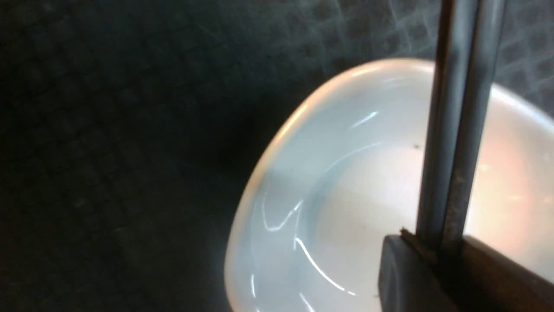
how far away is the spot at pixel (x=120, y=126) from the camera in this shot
168 millimeters
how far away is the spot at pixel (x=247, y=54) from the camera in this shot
159 millimeters
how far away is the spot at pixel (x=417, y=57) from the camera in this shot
160 millimeters
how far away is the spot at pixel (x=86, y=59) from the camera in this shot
160 millimeters
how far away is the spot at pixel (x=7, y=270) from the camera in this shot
187 millimeters
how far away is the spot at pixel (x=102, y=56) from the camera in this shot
160 millimeters
